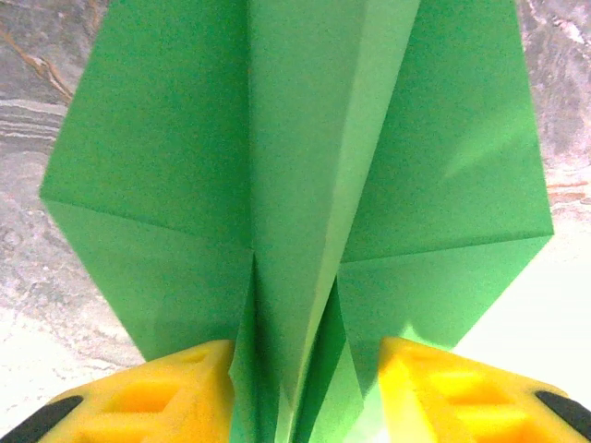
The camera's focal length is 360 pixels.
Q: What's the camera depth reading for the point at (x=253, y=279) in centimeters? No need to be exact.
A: 9
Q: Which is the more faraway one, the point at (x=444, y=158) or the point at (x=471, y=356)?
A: point at (x=471, y=356)
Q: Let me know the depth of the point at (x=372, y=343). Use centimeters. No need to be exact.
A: 9
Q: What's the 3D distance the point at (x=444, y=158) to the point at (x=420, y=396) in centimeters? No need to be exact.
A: 6
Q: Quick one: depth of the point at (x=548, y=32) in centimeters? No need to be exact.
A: 10
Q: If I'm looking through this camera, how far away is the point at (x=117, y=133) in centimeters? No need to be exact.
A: 9
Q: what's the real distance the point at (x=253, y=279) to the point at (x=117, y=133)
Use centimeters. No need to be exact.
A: 5
